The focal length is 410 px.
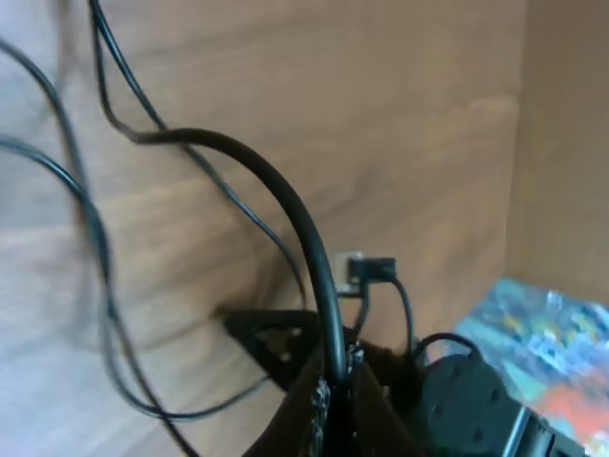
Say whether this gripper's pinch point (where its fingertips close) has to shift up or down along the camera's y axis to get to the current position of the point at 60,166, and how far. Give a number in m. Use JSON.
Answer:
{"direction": "up", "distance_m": 0.072}

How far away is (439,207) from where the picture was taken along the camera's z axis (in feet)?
2.106

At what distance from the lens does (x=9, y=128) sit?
0.804 feet

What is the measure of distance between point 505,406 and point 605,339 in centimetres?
82.6

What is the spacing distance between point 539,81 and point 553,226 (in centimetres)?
30.6

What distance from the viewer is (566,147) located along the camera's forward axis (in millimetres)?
781

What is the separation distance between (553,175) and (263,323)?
0.749m

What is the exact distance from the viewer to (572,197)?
2.629 feet

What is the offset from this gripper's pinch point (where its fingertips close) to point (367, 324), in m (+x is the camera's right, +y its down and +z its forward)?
(0.078, 0.096, 0.461)

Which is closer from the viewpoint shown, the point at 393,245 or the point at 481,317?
the point at 393,245

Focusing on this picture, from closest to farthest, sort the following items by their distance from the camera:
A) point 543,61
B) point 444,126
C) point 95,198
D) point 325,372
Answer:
point 325,372 → point 95,198 → point 444,126 → point 543,61

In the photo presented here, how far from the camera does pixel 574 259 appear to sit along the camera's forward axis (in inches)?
33.01

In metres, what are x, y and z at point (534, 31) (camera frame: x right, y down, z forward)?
(0.449, -0.386, 0.761)

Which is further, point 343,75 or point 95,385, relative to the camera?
point 343,75

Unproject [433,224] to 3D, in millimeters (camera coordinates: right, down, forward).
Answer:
(205, -7, 638)

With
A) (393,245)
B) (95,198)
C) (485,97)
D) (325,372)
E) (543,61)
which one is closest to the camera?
(325,372)

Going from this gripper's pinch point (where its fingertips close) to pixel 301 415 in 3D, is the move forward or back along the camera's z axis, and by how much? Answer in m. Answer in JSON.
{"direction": "back", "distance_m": 0.031}

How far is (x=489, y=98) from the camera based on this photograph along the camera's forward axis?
69.7 centimetres

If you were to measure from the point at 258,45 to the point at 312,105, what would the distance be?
0.081 meters

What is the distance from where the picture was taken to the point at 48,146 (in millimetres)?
260

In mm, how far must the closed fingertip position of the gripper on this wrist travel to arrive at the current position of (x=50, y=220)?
242

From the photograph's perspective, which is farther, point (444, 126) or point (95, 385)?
point (444, 126)

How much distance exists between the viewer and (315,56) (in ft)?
1.294

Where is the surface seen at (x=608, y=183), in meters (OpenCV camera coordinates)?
(0.593, -0.088, 0.747)

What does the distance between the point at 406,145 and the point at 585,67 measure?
1.539ft

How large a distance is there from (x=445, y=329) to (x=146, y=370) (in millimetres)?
589

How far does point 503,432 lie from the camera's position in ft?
0.774
